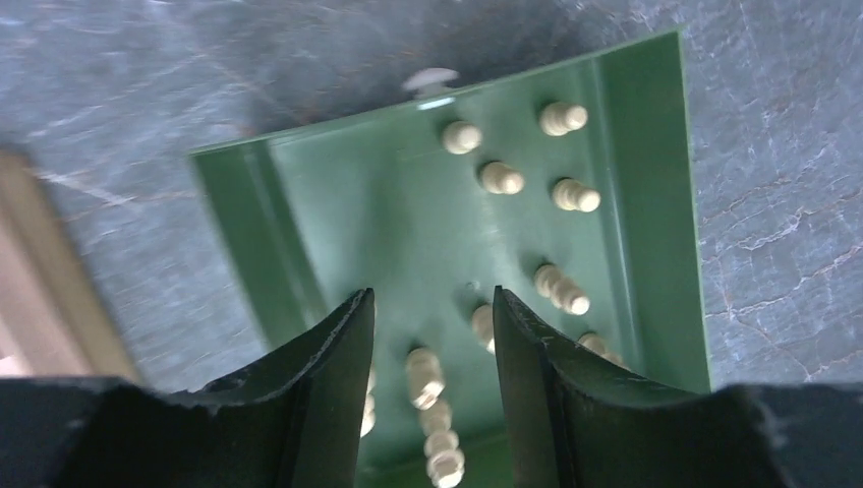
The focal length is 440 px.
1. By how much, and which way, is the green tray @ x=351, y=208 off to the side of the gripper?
0.041 metres to the left.
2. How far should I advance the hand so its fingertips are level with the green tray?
Approx. 0.072 metres.
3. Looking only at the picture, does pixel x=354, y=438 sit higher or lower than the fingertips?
Lower.
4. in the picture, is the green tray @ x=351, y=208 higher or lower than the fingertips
Higher.
